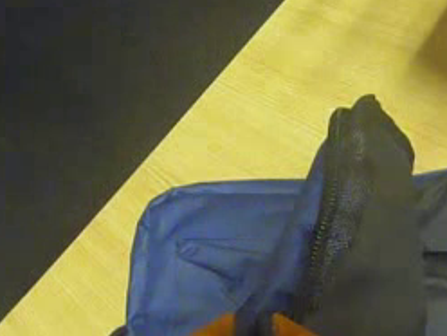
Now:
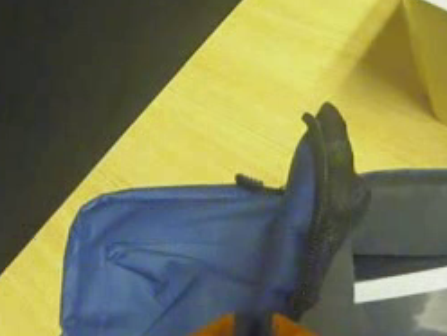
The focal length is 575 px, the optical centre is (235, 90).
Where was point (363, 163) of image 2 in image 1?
[429, 159]
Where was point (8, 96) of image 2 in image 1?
[61, 91]
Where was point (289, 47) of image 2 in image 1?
[345, 41]
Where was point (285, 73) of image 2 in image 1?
[342, 67]
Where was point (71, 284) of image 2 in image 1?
[139, 281]
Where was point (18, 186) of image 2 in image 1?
[68, 184]
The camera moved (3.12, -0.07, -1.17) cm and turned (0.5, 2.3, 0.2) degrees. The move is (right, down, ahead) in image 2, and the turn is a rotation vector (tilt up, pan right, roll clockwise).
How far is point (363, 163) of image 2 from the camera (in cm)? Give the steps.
In image 1: (429, 159)
Lens distortion: too large to triangulate
Depth by eye ≈ 50.4 cm
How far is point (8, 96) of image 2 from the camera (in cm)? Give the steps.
In image 1: (61, 91)
Lens distortion: too large to triangulate
Depth by eye ≈ 44.1 cm
